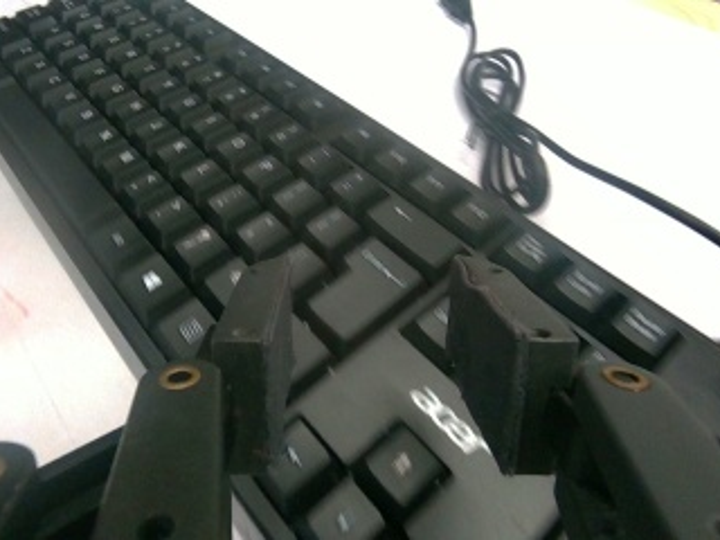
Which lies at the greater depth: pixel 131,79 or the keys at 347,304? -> Pixel 131,79.
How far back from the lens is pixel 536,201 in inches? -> Roughly 7.3 inches.
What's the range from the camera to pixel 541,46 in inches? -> Roughly 11.4 inches.
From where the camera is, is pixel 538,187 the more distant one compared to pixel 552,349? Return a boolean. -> True
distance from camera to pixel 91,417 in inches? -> Roughly 5.6 inches.
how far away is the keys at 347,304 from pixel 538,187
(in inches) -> Roughly 3.5 inches.
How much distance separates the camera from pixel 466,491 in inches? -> Roughly 4.7 inches.
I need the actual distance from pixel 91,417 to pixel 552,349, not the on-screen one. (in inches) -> Roughly 5.3 inches.
